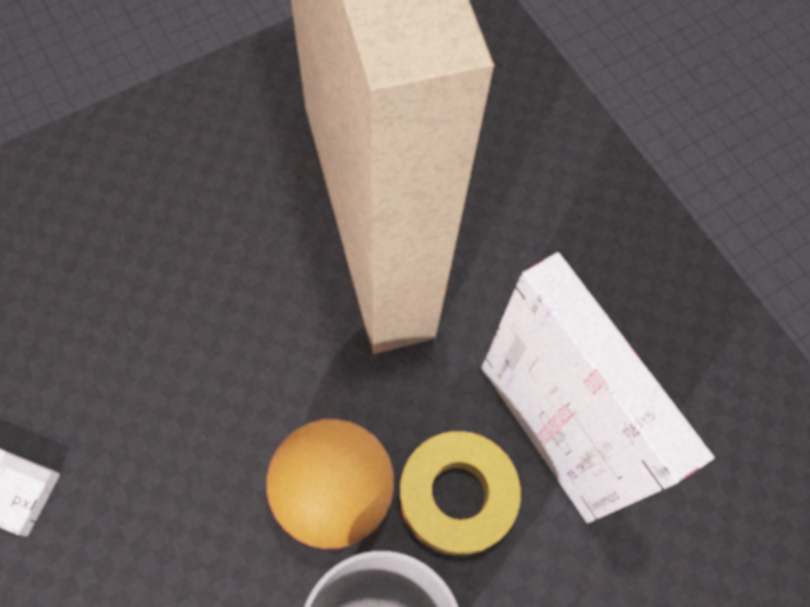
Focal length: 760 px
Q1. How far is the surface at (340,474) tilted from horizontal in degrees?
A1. 11

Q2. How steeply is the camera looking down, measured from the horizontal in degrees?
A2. 67

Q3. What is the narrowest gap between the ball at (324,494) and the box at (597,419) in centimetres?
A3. 8.0

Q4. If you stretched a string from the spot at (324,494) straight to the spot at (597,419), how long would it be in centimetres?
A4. 13.4

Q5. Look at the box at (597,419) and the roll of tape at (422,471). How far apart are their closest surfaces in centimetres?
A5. 2.2

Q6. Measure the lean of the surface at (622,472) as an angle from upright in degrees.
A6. 0

